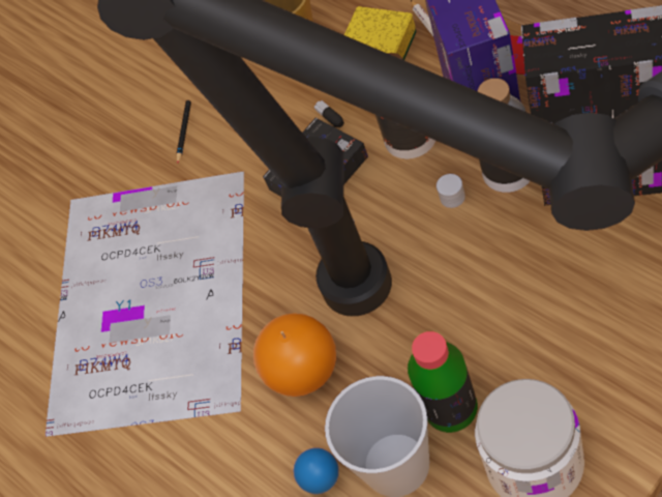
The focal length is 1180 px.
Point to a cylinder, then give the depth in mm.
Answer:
(450, 191), 1235 mm

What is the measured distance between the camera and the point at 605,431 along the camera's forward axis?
1086 millimetres

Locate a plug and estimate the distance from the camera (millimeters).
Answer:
(329, 114), 1341 millimeters

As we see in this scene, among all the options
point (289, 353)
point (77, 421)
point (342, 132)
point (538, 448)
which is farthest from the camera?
point (342, 132)

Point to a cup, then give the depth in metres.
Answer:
[381,434], 1.124 metres

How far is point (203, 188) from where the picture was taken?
52.97 inches

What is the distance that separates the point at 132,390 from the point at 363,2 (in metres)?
0.55

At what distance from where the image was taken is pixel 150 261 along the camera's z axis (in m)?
1.31

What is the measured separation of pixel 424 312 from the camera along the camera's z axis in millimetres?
1196

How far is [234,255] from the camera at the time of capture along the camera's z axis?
1.29 metres

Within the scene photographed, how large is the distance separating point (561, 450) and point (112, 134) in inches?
27.58

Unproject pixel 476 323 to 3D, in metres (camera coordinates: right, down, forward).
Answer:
(0.144, 0.075, 1.175)

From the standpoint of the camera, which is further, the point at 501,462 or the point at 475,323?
the point at 475,323

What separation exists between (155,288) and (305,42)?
1.724ft

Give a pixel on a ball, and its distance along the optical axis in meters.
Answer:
(316, 470), 1.088 meters

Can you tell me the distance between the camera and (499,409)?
101.8 cm

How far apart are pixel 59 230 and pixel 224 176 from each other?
20.2 centimetres

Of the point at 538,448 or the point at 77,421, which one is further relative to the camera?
the point at 77,421

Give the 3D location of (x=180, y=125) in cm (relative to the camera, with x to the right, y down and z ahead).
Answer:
(-17.8, -14.5, 140.4)

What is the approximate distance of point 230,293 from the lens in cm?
126.2

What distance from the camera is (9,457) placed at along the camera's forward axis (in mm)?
1220
